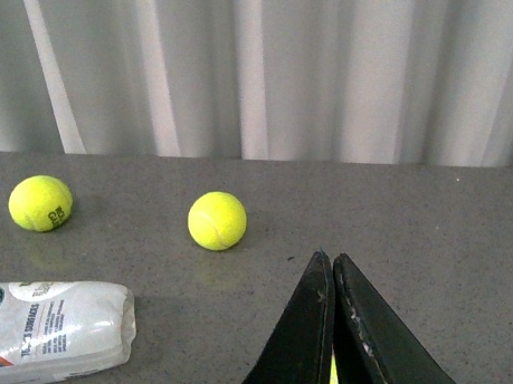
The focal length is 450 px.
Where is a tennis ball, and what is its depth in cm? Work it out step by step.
Location: (218, 216)
Opposite edges: (188, 221), (246, 221)
Apparent size = 246 − 188 = 58 px
Real size ≈ 6.8 cm
Distance from the camera = focal length × real size ÷ apparent size = 450 × 6.8 ÷ 58 = 52.8 cm
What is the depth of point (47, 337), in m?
0.367
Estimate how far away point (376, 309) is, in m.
0.079
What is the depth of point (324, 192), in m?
0.652
